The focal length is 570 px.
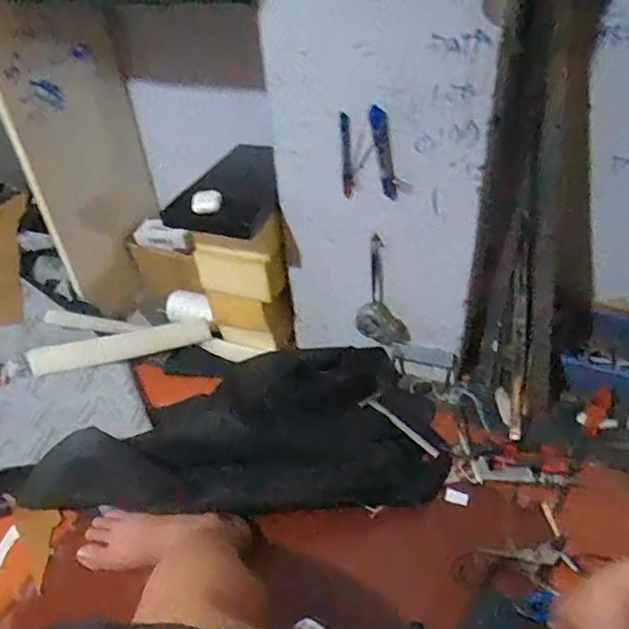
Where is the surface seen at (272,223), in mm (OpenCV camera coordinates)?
(-73, -156, 988)

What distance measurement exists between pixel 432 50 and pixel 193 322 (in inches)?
27.01

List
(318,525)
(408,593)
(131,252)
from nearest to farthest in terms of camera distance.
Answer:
(408,593), (318,525), (131,252)

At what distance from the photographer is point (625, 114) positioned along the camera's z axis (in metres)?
0.907

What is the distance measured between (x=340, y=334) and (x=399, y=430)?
220mm

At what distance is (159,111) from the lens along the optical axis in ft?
3.920

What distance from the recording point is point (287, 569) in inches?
30.48

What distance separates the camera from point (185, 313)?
3.854 ft

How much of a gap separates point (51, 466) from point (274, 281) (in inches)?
18.60

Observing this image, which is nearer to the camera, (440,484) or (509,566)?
(509,566)

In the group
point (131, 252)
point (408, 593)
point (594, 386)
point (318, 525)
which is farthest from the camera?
point (131, 252)

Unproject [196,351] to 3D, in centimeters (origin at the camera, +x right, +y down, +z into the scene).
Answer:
(-23.7, 7.5, 115.5)

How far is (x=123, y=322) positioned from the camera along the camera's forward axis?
3.889 ft

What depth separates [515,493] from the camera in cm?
87.5

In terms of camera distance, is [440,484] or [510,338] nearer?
[440,484]

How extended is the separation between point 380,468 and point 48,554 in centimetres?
52.3

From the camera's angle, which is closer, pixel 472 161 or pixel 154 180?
pixel 472 161

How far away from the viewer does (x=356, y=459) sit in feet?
3.055

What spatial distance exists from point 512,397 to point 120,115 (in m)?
0.963

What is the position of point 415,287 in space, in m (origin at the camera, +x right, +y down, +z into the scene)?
(0.173, -0.046, 0.981)

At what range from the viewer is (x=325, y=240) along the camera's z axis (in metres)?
0.971

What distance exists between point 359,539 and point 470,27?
2.315 feet

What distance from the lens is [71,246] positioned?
1.153 metres
